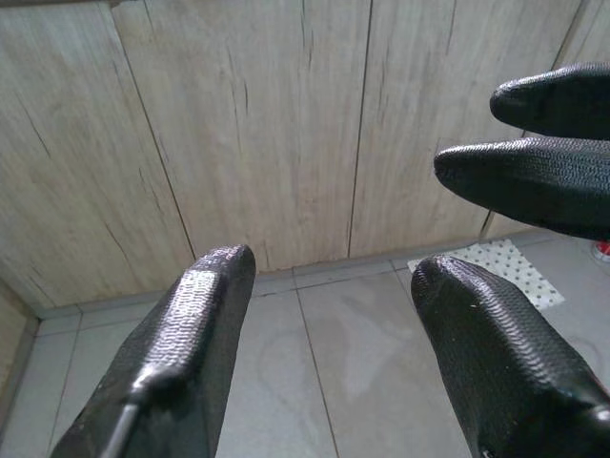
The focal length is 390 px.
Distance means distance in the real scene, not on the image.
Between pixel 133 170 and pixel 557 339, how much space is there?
0.804 metres

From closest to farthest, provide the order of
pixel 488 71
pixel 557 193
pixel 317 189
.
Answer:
1. pixel 557 193
2. pixel 488 71
3. pixel 317 189

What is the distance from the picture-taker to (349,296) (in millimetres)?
1038

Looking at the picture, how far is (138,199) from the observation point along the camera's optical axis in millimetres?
809

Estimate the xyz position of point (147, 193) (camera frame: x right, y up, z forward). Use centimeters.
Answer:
(-33.3, 6.7, 80.2)

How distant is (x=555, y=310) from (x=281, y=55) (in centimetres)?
95.5

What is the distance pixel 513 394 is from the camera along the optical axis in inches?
2.37

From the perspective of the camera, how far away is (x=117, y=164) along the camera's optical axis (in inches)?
29.24

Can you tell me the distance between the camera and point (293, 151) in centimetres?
79.6

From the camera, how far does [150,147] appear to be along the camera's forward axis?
73.0cm

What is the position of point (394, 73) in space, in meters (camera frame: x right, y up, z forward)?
(0.159, 0.280, 0.718)

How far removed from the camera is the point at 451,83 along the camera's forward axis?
75.7 centimetres

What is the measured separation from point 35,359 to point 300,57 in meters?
0.947

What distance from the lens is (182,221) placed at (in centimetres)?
87.5

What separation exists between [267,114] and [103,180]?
350mm

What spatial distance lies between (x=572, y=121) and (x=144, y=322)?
17.0cm

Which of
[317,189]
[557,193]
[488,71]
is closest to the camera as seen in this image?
[557,193]

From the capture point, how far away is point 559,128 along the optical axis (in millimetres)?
158

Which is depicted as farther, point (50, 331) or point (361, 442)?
point (50, 331)

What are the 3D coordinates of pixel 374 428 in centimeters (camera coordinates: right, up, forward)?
(14.1, -43.5, 82.6)

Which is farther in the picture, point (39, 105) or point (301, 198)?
point (301, 198)

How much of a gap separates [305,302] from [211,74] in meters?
0.608

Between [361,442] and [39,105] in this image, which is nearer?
[39,105]
